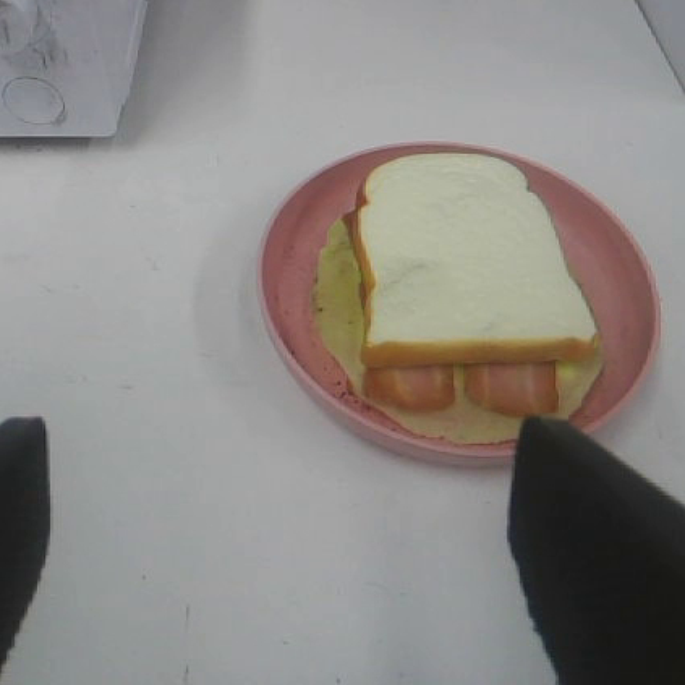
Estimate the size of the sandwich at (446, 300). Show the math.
True size ≈ 16.1 cm
Opposite edges: (387, 162), (505, 437)
Size in the image = √((505 − 387)² + (437 − 162)²) = 299 px
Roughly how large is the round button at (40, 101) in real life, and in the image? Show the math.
True size ≈ 3.6 cm
Opposite edges: (4, 101), (62, 101)
Size in the image = 62 − 4 = 58 px
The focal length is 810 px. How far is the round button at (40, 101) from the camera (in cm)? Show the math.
Distance from the camera = focal length × true size / size in the image = 810 × 3.6 / 58 = 50.3 cm
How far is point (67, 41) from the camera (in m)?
0.466
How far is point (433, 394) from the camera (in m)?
0.389
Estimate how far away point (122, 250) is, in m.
0.482
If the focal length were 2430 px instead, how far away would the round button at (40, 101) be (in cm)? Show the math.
Distance from the camera = focal length × true size / size in the image = 2430 × 3.6 / 58 = 150.8 cm
